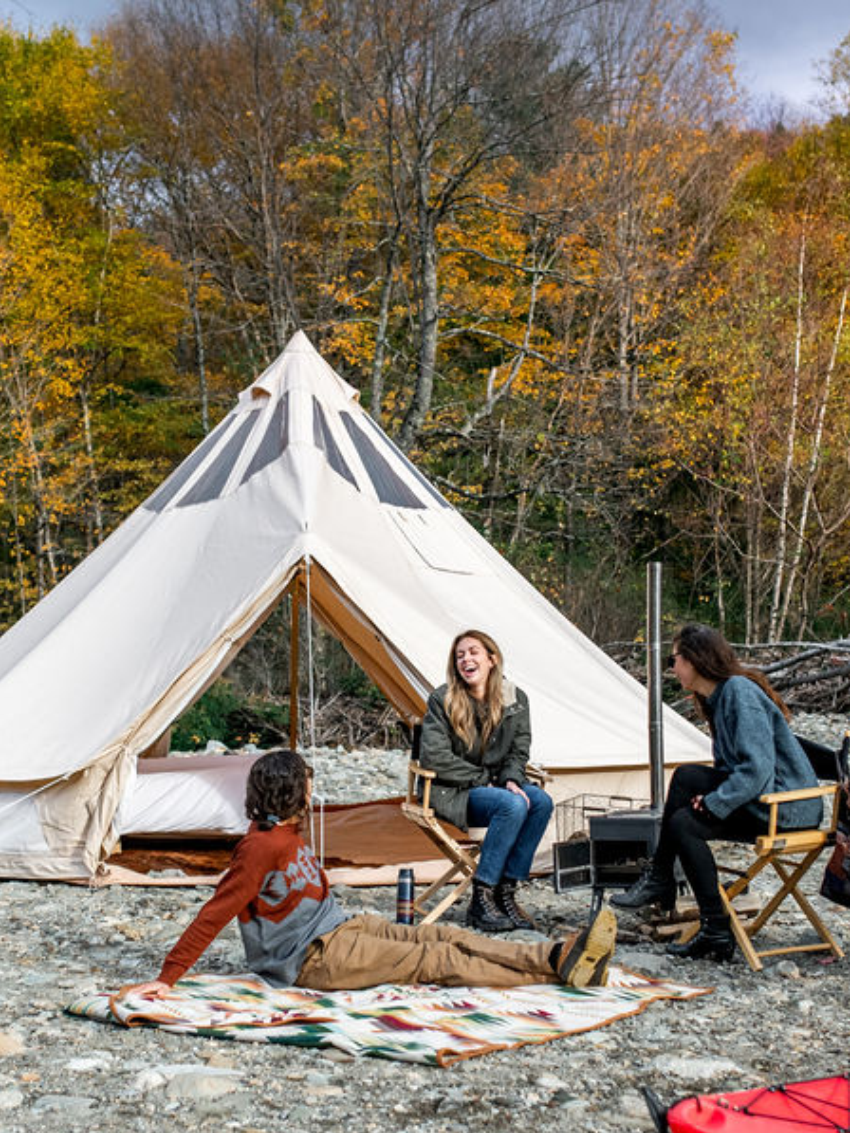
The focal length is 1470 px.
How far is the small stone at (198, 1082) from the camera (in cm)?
379.5
